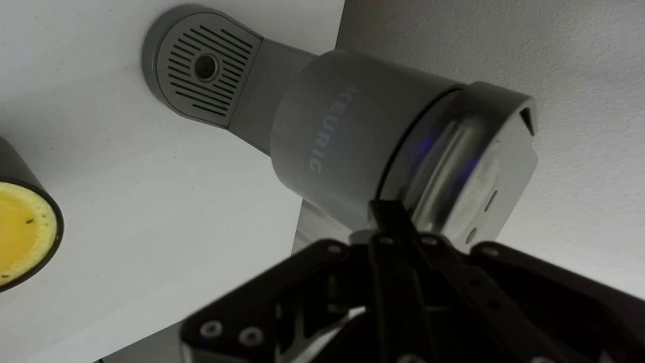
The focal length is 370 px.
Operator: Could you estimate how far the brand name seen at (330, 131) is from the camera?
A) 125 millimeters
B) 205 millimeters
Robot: B
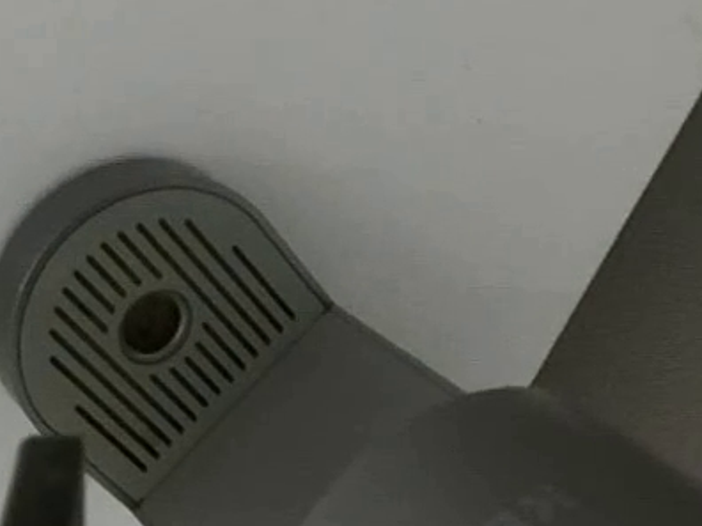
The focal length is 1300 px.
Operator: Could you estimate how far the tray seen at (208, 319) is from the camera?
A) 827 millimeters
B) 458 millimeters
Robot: B
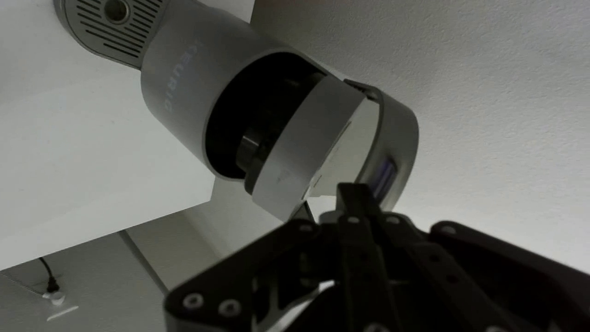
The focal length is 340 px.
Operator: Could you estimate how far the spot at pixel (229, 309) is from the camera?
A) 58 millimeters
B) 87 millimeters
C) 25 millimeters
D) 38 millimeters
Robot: B
